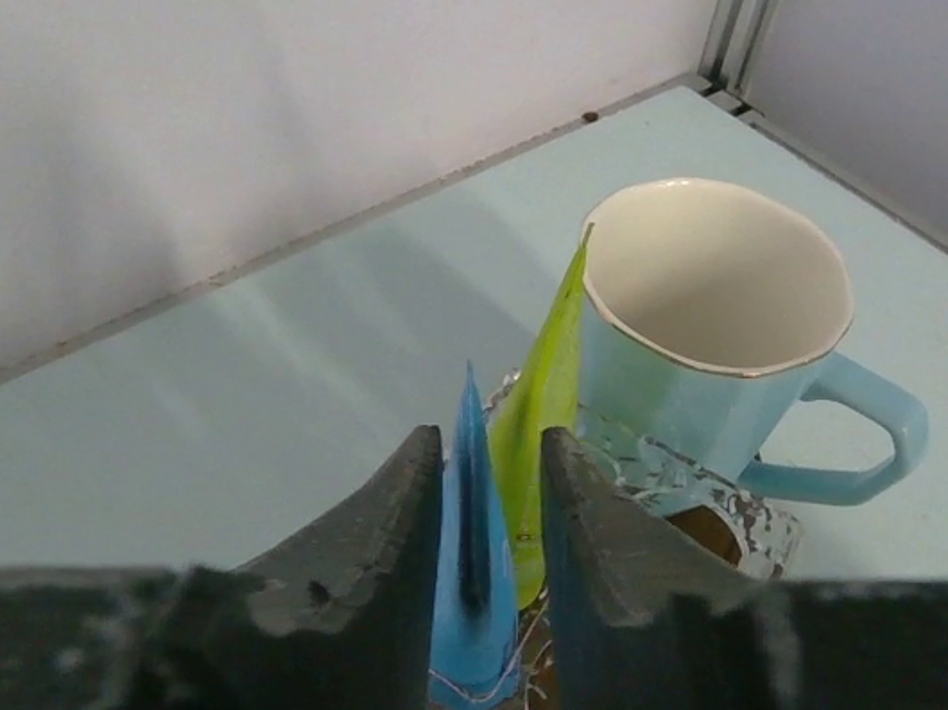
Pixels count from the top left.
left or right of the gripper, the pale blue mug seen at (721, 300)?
right
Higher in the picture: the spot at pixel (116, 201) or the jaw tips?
the spot at pixel (116, 201)
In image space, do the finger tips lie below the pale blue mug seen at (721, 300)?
yes
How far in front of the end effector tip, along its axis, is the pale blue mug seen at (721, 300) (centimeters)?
10.1
